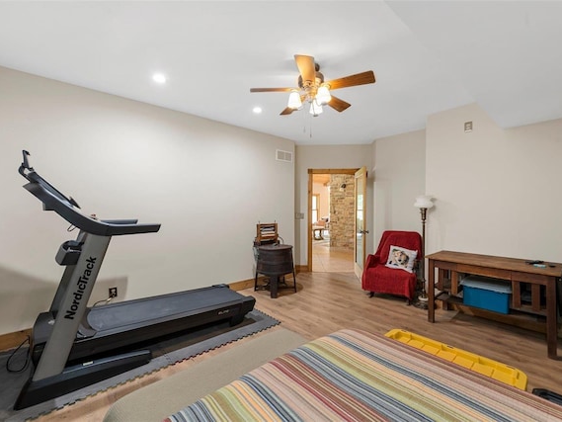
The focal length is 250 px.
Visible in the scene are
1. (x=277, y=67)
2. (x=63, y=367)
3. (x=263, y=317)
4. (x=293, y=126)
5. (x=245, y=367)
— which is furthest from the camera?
(x=293, y=126)

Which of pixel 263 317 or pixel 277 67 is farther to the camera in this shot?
pixel 263 317

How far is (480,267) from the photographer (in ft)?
8.67

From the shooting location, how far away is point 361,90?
9.38 feet

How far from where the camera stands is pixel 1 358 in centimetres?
225

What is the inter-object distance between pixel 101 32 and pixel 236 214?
8.95 ft

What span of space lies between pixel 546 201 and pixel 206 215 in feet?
13.5

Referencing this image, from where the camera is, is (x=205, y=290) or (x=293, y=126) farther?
(x=293, y=126)

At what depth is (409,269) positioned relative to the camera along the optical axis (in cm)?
375

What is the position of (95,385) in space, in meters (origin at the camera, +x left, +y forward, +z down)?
(1.40, 1.93, 1.32)

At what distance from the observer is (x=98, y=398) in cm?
182

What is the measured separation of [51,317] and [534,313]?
4.59 meters

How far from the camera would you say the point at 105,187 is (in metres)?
2.97

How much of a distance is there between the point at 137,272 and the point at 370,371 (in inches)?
117

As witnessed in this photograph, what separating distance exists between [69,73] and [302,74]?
2.32 metres

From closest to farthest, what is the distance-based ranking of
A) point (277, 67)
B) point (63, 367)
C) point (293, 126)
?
point (63, 367) < point (277, 67) < point (293, 126)

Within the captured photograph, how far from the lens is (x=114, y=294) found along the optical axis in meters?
2.98

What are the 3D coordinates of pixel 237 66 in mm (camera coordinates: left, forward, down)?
(407, 2389, -1351)

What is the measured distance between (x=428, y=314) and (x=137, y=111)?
434cm

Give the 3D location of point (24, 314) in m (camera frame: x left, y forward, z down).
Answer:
(2.50, 2.50, 1.01)

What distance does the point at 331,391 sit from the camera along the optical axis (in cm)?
103

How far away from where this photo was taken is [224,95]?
9.85 ft

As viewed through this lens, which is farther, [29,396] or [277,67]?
[277,67]
